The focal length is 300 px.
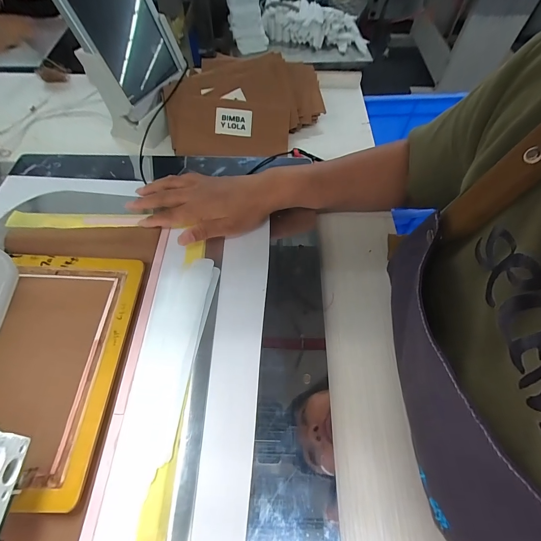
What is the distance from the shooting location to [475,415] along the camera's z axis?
16.6cm

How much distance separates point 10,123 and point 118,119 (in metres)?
0.238

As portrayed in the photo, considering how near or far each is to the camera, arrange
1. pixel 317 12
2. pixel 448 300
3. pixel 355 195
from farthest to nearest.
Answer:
pixel 317 12 → pixel 355 195 → pixel 448 300

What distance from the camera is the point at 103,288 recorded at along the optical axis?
33.8 centimetres

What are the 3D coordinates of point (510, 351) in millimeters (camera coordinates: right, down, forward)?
(149, 50, 187)

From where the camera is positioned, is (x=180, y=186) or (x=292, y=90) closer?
(x=180, y=186)

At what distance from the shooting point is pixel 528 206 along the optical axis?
19.8 centimetres

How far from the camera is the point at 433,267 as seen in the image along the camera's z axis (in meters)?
0.239

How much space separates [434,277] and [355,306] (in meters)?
0.131

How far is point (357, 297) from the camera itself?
36.3 cm

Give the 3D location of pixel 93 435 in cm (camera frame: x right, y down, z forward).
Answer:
(-15.2, 14.3, 26.1)

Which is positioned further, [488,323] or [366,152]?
[366,152]

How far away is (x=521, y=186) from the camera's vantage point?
0.203 metres

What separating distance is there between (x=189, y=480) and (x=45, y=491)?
0.362 ft

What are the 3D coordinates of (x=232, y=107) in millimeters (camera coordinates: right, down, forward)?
(-62, -267, 495)

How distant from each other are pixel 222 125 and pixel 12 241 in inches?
13.34

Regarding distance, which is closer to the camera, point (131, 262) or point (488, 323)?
point (488, 323)

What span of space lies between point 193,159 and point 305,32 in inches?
55.98

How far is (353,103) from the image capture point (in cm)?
58.3

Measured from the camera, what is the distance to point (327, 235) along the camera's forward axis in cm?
44.6

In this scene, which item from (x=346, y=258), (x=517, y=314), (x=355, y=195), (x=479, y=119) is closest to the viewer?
(x=517, y=314)

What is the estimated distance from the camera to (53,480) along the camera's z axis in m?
0.243

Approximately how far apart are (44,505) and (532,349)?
0.360m
